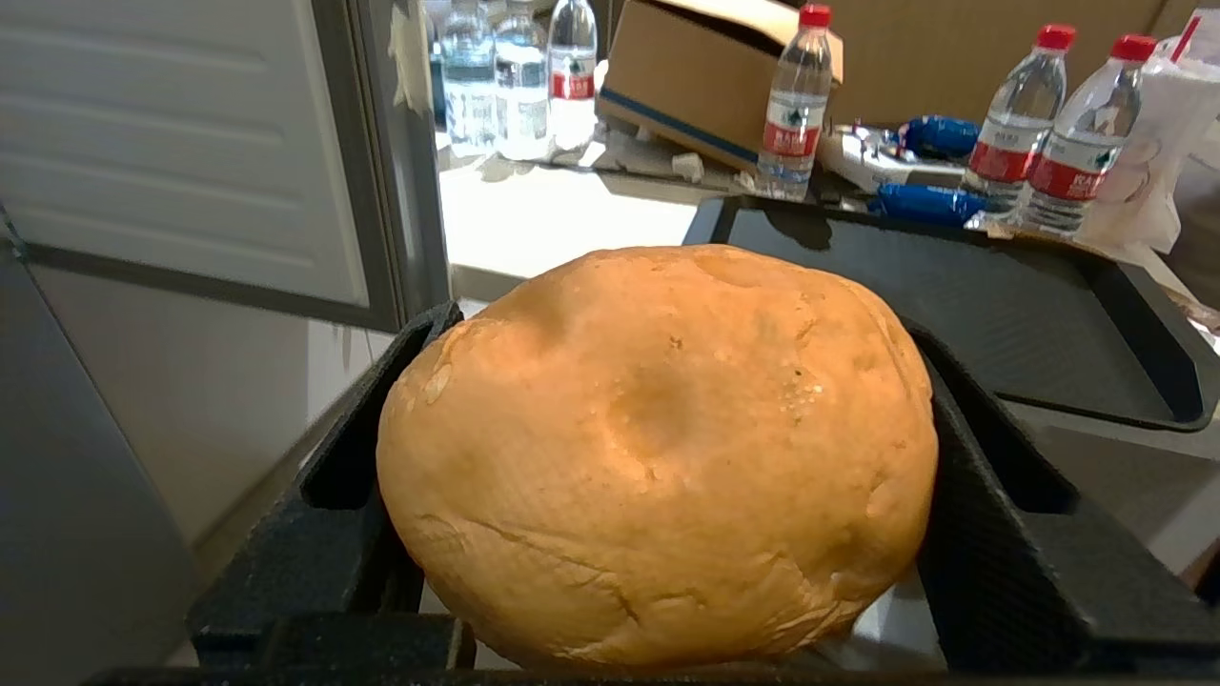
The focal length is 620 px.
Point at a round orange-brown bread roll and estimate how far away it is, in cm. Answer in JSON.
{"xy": [658, 448], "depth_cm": 7.0}
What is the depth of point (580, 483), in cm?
6.7
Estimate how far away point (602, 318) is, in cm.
7.5
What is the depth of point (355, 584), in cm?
6.7
